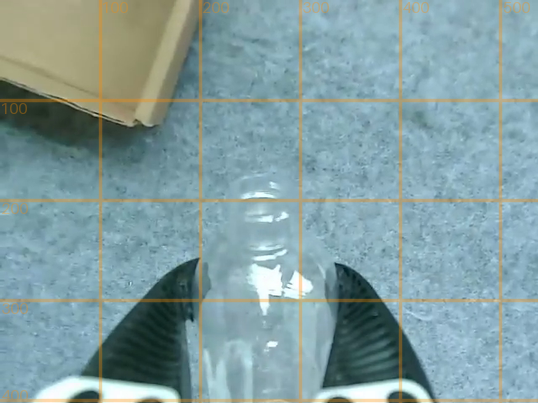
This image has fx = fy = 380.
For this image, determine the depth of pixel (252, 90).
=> approx. 0.189 m
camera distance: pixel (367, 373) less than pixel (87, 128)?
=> yep
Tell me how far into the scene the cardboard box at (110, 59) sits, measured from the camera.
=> approx. 0.178 m
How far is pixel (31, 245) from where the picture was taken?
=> approx. 0.194 m
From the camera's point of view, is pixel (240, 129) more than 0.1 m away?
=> yep
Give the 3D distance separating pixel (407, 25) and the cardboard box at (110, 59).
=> approx. 0.145 m
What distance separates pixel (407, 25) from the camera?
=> approx. 0.190 m
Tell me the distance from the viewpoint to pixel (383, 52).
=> approx. 0.191 m
